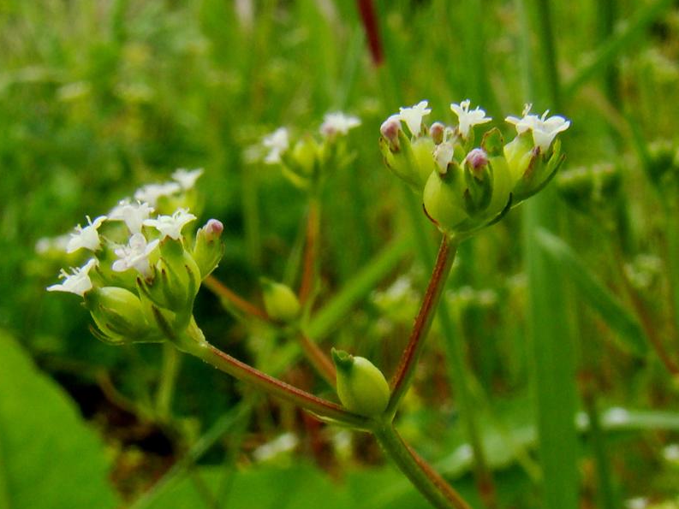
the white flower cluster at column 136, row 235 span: 1.1 cm
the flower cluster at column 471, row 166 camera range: 6.8 cm
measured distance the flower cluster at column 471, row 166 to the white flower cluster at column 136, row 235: 1.9 cm
